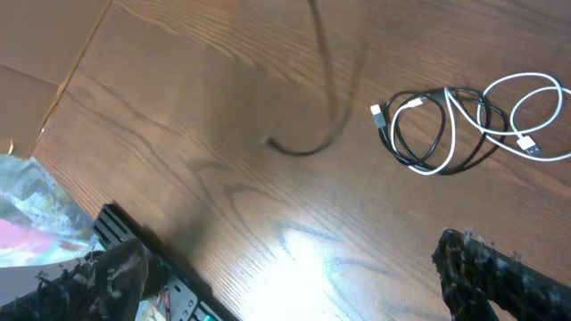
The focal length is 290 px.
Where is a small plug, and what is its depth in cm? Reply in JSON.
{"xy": [526, 143], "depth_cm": 35.6}
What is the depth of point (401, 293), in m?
0.382
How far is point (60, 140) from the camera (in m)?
0.723
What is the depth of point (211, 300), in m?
0.479
